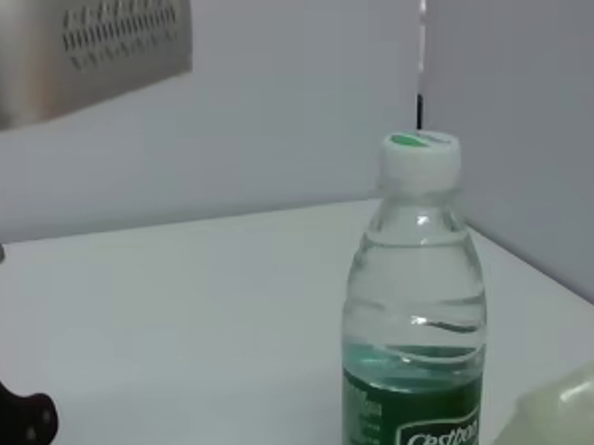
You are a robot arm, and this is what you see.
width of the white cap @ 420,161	2.9 cm
